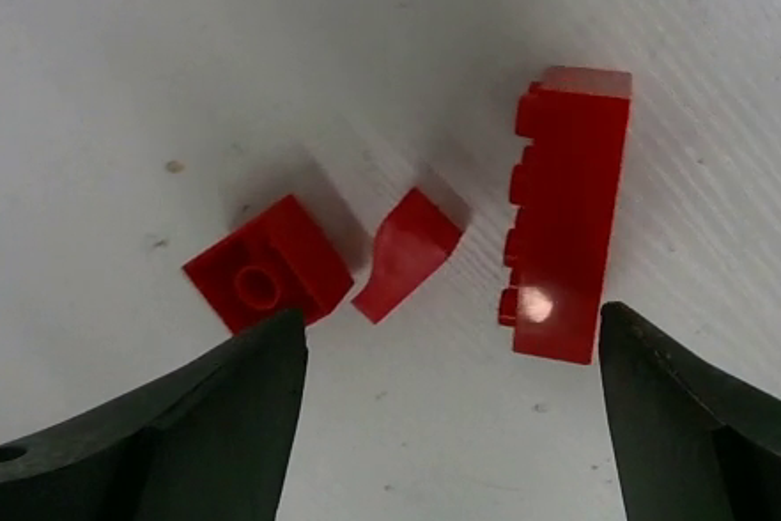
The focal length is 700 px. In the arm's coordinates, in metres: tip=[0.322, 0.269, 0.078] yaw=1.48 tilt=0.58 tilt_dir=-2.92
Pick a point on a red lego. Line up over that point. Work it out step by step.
Red lego: pixel (415, 240)
Going straight down, the gripper lands at: (490, 245)
Gap right in the image ≈ -0.017 m
Gap up in the image ≈ 0.007 m
Image right, in the arm's axes = (cos(yaw), sin(yaw)) = (cos(1.48), sin(1.48)) = (0.091, 0.996)
Image up, in the arm's axes = (-sin(yaw), cos(yaw)) = (-0.996, 0.091)
Move = gap right × image right + gap up × image up = -0.017 × (0.091, 0.996) + 0.007 × (-0.996, 0.091) = (-0.009, -0.016) m
Target = tip + move = (0.322, 0.269) + (-0.009, -0.016) = (0.313, 0.253) m
Distance to move = √((-0.009)² + (-0.016)²) = 0.018 m
Lined up already (within 0.02 m)? 0.018 < 0.02, so yes
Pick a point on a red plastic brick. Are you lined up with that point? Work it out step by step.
Red plastic brick: pixel (572, 112)
Going straight down, the gripper lands at: (490, 245)
Gap right in the image ≈ 0.023 m
Gap up in the image ≈ 0.042 m
Image right, in the arm's axes = (cos(yaw), sin(yaw)) = (cos(1.48), sin(1.48)) = (0.091, 0.996)
Image up, in the arm's axes = (-sin(yaw), cos(yaw)) = (-0.996, 0.091)
Move = gap right × image right + gap up × image up = 0.023 × (0.091, 0.996) + 0.042 × (-0.996, 0.091) = (-0.040, 0.027) m
Target = tip + move = (0.322, 0.269) + (-0.040, 0.027) = (0.282, 0.296) m
Distance to move = √((-0.040)² + 0.027²) = 0.048 m
Lined up (within 0.02 m)? 0.048 ≥ 0.02, so no
